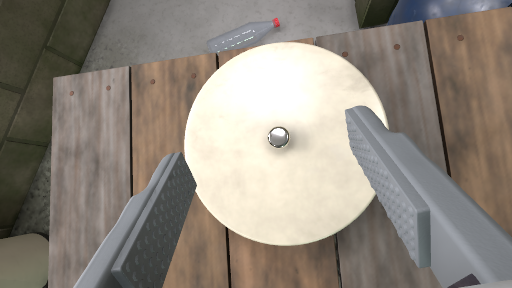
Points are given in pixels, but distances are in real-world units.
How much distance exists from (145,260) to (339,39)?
0.35 meters

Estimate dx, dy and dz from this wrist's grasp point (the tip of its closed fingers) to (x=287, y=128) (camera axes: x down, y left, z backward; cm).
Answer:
(-1.6, -2.6, -12.8)

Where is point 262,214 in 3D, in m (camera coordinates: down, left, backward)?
(0.067, -0.006, -0.270)

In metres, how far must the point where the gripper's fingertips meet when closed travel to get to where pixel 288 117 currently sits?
0.13

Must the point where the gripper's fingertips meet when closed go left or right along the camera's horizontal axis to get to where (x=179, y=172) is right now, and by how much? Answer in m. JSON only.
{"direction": "left", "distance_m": 0.041}

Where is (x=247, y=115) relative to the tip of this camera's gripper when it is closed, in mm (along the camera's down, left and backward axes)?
(-29, 13, -137)

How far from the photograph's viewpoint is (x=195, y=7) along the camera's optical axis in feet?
4.17

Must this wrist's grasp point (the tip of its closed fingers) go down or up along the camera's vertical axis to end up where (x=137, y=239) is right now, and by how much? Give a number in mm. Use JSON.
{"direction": "down", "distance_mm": 30}

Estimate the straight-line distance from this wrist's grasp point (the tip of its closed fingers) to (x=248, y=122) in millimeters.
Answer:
138

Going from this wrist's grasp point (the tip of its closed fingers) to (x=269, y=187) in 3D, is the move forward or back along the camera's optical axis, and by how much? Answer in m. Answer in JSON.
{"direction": "forward", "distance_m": 0.125}

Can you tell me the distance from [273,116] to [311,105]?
0.04m

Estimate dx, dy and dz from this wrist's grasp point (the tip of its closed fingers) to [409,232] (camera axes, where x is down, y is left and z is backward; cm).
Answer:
(2.3, -3.7, 6.9)

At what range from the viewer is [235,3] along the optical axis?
1239 millimetres

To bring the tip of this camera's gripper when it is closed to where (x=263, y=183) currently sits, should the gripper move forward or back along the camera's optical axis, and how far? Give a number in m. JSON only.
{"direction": "forward", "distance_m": 0.126}

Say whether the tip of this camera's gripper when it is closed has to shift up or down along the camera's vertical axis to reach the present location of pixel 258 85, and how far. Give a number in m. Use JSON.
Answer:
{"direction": "up", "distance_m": 0.060}

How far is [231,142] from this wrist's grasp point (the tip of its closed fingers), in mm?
140

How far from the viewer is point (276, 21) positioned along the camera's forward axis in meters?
1.13

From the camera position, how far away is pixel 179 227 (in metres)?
0.12

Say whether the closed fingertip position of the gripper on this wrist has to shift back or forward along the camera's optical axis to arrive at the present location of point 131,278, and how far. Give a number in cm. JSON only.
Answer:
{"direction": "back", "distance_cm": 6.0}

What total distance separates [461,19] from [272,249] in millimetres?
359
